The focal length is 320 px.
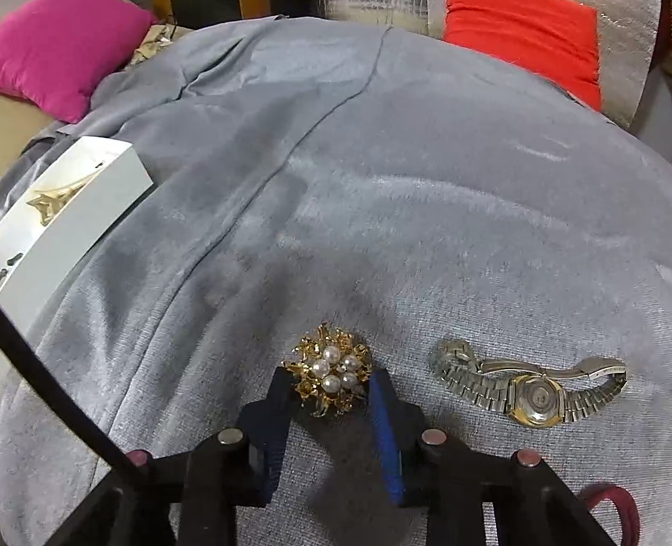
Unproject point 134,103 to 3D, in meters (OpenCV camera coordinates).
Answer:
(-0.327, -0.287, 0.393)

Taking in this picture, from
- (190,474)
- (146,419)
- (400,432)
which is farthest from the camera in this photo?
(146,419)

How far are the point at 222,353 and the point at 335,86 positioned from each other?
0.385m

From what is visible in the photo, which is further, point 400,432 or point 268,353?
point 268,353

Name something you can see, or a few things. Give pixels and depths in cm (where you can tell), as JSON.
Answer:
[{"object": "red hair band", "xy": [610, 504]}, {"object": "gold pearl brooch", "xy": [330, 374], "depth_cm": 11.7}]

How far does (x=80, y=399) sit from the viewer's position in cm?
11.4

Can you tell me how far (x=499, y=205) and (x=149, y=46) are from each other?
2.329 feet

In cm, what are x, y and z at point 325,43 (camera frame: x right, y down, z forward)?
(-1.4, -37.8, 42.5)

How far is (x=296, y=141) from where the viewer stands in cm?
26.4

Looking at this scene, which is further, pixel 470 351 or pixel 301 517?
pixel 470 351

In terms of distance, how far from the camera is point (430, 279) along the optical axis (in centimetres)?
15.9

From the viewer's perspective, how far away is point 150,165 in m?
0.245

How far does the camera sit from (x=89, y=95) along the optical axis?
14.54 inches

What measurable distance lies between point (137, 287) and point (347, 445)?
5.39 inches

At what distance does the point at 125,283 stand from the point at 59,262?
0.252 ft

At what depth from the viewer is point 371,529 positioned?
85mm

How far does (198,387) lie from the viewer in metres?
0.122

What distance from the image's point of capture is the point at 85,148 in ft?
0.764
